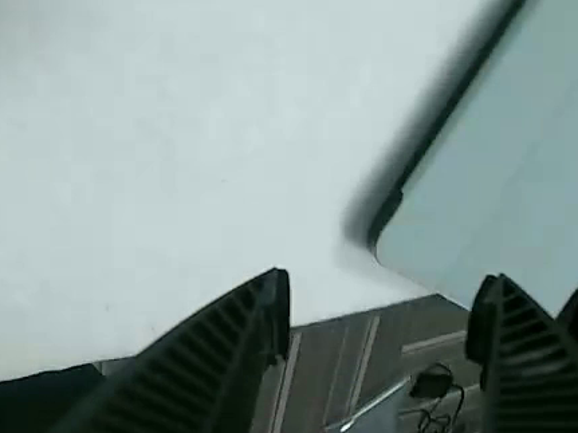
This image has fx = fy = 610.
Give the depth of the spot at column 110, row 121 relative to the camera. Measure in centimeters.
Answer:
20.0 centimeters
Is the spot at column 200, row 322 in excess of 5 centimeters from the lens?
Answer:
yes
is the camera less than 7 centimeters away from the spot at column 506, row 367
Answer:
no
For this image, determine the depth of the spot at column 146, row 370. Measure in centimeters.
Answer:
10.2 centimeters
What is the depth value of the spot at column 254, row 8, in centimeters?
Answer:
21.3 centimeters
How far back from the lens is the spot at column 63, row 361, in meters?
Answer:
0.230 meters
